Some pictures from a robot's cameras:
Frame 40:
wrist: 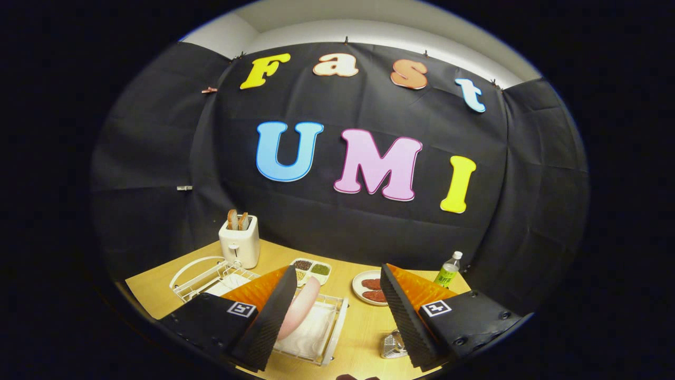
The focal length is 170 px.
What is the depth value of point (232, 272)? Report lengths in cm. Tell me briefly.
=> The depth of point (232, 272) is 44.8 centimetres.
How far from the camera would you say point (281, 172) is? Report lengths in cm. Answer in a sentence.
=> The distance from the camera to point (281, 172) comes out to 71.6 centimetres.
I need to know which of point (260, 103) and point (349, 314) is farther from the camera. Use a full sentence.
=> Measured from the camera, the farther of point (260, 103) and point (349, 314) is point (260, 103).
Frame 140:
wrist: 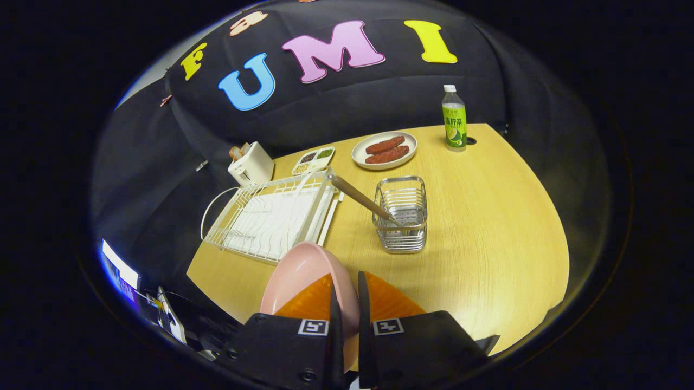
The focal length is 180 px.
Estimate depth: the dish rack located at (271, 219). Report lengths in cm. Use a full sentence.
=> The dish rack located at (271, 219) is at a depth of 45.9 centimetres.
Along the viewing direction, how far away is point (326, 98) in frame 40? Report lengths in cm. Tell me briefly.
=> The scene depth at point (326, 98) in frame 40 is 65.9 centimetres.
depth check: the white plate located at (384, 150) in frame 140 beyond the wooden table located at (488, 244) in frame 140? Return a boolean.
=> true
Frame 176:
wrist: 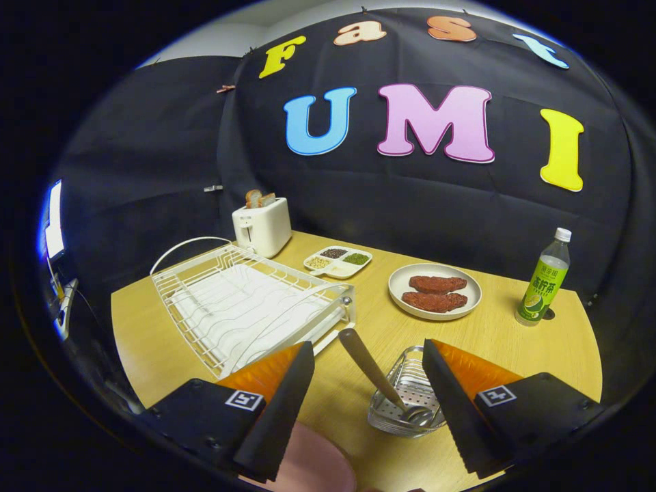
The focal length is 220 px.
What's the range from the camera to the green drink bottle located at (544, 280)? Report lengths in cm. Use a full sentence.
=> The z-distance from the camera to the green drink bottle located at (544, 280) is 23.1 centimetres.
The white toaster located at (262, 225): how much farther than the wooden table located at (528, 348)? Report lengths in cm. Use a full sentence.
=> With the wooden table located at (528, 348) set to zero depth, the white toaster located at (262, 225) sits at 37.6 centimetres.
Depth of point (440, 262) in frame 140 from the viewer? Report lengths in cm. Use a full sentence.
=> From where the picture was taken, point (440, 262) in frame 140 is about 23.7 centimetres away.
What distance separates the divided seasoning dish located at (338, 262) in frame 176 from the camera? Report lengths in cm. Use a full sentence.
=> The divided seasoning dish located at (338, 262) in frame 176 is at a depth of 55.1 centimetres.
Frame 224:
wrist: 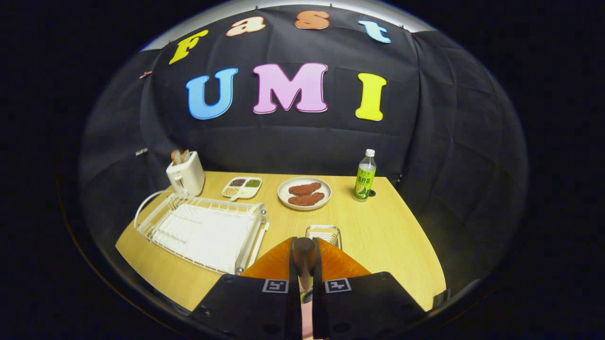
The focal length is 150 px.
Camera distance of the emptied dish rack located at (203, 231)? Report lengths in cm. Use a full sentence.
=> The estimated depth of the emptied dish rack located at (203, 231) from the camera is 36.7 centimetres.
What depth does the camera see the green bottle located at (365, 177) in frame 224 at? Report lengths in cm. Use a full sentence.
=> Along the camera's viewing axis, the green bottle located at (365, 177) in frame 224 is 48.4 centimetres out.
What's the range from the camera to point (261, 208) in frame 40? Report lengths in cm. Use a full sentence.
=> Seen from the camera, point (261, 208) in frame 40 lies at a depth of 75.3 centimetres.
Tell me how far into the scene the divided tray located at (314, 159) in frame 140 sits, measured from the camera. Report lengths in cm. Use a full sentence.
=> Judging by eye, the divided tray located at (314, 159) in frame 140 is 60.5 centimetres from the camera.
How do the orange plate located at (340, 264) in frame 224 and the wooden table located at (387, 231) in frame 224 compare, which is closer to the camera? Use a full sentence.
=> Looking at the orange plate located at (340, 264) in frame 224 and the wooden table located at (387, 231) in frame 224, what sits nearer the lens is the orange plate.
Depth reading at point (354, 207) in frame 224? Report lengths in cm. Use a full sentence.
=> The range from the camera to point (354, 207) in frame 224 is 50.6 centimetres.
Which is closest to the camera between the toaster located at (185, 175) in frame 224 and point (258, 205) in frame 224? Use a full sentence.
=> Checking the toaster located at (185, 175) in frame 224 against point (258, 205) in frame 224, the one with less depth is point (258, 205) in frame 224.
